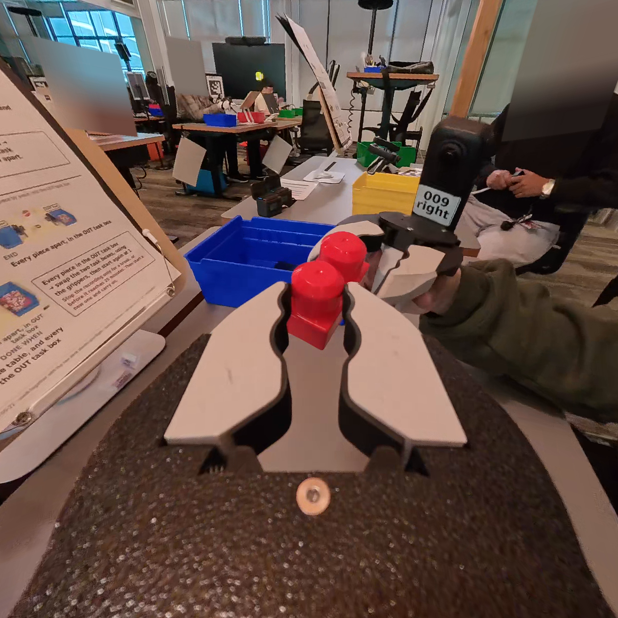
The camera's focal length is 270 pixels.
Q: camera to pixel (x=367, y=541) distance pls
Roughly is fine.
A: 0.04 m.
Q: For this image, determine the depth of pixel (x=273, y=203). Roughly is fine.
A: 0.84 m.
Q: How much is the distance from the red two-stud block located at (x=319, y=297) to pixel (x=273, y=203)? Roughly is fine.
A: 0.79 m.
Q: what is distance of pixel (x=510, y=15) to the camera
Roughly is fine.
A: 4.01 m.
